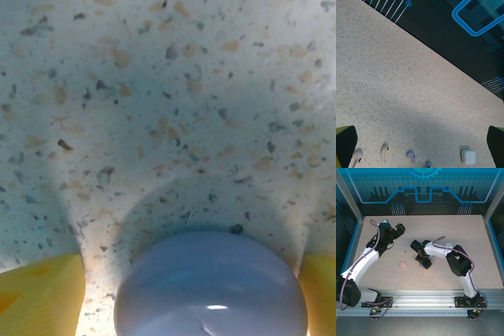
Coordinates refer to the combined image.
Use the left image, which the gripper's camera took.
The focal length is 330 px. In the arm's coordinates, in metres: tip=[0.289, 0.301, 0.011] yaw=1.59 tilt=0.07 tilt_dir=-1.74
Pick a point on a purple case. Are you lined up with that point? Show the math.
Purple case: at (210, 296)
Going straight down, the gripper lands at: (190, 271)
Gap right in the image ≈ 0.005 m
Gap up in the image ≈ 0.011 m (measured in the arm's xy plane; from this camera angle, the point appears below the landing spot)
Image right, in the arm's axes = (cos(yaw), sin(yaw)) = (cos(1.59), sin(1.59)) = (-0.019, 1.000)
Image up, in the arm's axes = (-sin(yaw), cos(yaw)) = (-1.000, -0.019)
Move = gap right * image right + gap up * image up = 0.005 * (-0.019, 1.000) + 0.011 * (-1.000, -0.019) = (-0.011, 0.005) m
Goal = tip + move = (0.289, 0.301) + (-0.011, 0.005) = (0.278, 0.306) m
Distance to move = sqrt((-0.011)^2 + 0.005^2) = 0.012 m
Lined up (within 0.02 m)? 0.012 < 0.02, so yes
